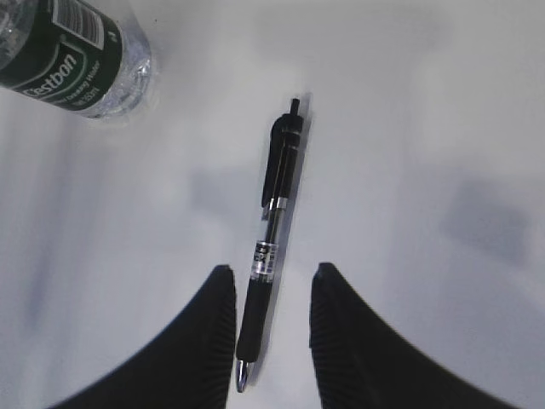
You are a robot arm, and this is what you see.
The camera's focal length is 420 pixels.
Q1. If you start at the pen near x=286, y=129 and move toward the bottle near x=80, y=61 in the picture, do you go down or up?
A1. up

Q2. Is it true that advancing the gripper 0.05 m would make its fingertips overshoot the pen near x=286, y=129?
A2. no

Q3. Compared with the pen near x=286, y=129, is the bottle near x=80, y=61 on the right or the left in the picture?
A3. left

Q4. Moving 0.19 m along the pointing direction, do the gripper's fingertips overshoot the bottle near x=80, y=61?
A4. yes

